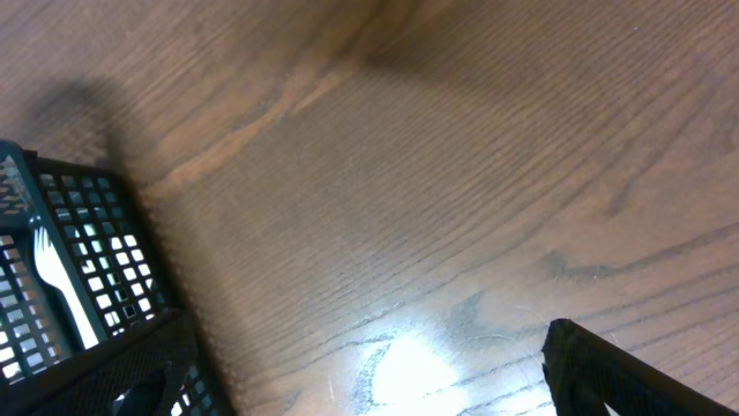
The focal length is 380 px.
What's the spacing between the jaw tips and the black container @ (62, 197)? Answer in centimetres.
Answer: 25.0 centimetres
Side offset from my fingertips to the fork? Answer in centimetres.
Answer: left 26.5 centimetres
How far should the end effector advance along its axis to be level with the fork? Answer in centimetres.
Answer: 18.7 centimetres
